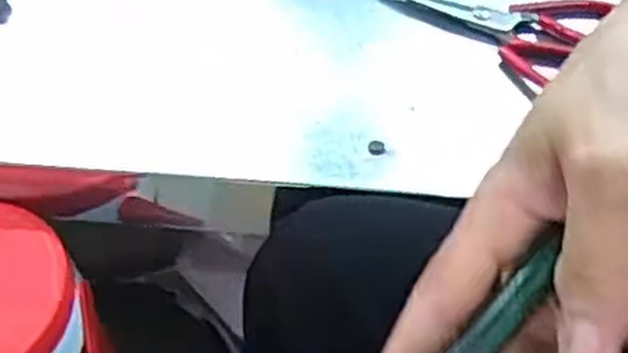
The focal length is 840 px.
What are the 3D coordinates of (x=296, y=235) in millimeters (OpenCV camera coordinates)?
(-10, 34, 510)

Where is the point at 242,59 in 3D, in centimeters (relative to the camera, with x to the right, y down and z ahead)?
(-5.7, -9.4, 66.8)

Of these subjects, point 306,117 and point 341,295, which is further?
point 306,117

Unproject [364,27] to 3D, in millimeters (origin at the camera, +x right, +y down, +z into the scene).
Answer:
(40, -116, 644)

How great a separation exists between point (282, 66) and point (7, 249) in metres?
0.240

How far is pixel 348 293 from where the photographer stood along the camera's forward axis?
0.499 metres

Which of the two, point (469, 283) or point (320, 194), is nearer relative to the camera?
point (469, 283)

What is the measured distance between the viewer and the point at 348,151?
66.3cm

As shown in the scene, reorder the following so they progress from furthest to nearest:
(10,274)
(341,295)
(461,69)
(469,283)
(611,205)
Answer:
(461,69) > (10,274) > (341,295) > (469,283) > (611,205)

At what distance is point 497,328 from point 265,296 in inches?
10.48

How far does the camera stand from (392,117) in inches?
25.58

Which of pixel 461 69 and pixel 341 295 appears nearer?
pixel 341 295

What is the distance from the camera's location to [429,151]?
641 mm

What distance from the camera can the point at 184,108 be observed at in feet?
2.231

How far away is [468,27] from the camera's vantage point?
0.610 m

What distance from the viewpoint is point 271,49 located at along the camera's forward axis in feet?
2.175

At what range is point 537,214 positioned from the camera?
10.04 inches

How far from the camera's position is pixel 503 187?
25.5 centimetres

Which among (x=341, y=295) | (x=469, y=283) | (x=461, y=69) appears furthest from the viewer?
(x=461, y=69)

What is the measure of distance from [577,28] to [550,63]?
0.139 ft

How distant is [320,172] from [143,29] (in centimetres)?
18.6

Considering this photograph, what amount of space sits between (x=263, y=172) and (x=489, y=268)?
1.392 ft

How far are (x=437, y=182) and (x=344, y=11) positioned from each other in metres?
0.151
